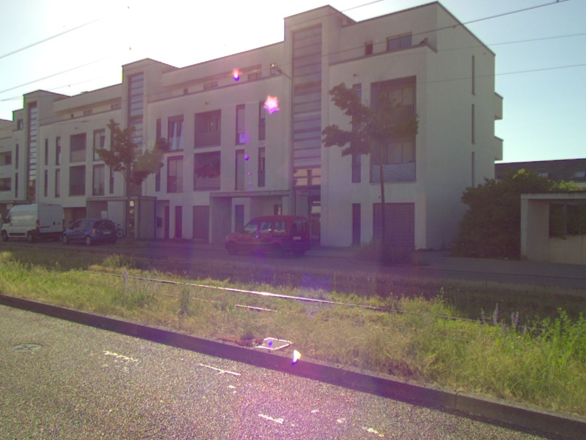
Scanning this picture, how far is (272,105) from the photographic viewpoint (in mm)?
31452

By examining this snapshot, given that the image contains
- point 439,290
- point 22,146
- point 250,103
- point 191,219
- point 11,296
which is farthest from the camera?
point 22,146

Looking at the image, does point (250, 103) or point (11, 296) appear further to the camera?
point (250, 103)

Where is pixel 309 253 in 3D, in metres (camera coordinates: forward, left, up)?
(24.62, -0.74, -1.49)

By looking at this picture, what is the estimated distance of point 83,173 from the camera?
148ft

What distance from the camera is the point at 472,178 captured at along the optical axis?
105 feet

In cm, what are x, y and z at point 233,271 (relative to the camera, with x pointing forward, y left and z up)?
(1520, 174, -144)

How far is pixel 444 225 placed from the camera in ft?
91.8

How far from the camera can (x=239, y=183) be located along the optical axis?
3310 centimetres

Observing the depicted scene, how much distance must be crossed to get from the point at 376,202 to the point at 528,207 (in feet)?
26.5

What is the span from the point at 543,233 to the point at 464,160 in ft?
30.1

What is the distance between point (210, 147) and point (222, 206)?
19.0 ft

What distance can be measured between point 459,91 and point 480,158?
5.06 m

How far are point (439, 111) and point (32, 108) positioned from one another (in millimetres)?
39269

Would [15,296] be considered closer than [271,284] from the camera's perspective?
Yes

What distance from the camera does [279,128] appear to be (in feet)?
102

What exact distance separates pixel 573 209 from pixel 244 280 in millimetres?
21079

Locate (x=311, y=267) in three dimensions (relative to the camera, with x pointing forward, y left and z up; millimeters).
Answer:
(16669, -572, -1457)

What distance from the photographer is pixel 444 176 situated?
92.0ft

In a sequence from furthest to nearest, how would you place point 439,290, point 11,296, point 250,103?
1. point 250,103
2. point 439,290
3. point 11,296

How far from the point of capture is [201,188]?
35.0 metres

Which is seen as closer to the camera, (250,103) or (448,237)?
(448,237)

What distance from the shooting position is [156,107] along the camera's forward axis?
37607 millimetres
